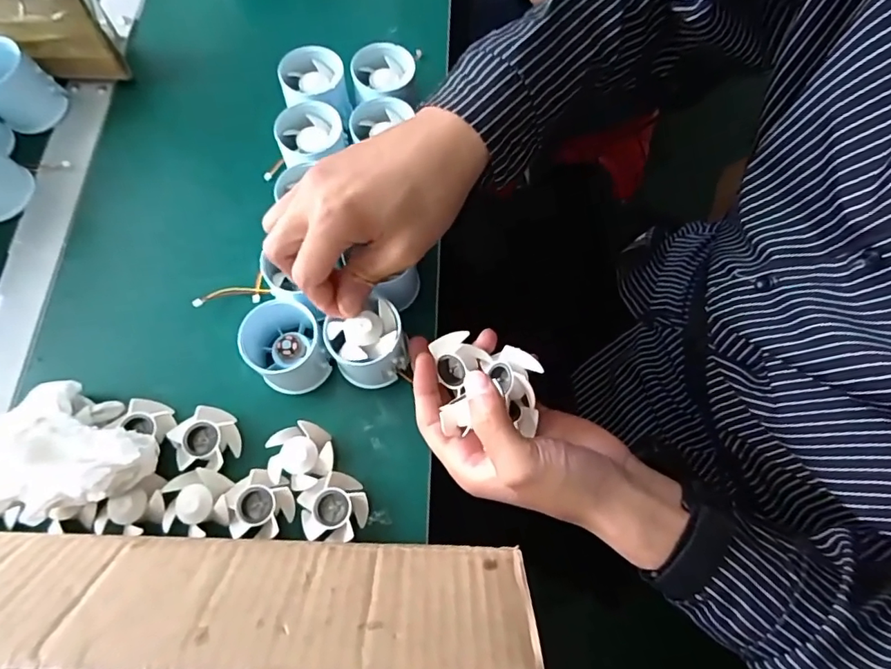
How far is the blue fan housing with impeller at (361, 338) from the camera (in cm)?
35.8
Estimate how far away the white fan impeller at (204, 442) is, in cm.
35.5
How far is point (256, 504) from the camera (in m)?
0.333
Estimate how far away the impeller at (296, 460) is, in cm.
35.5
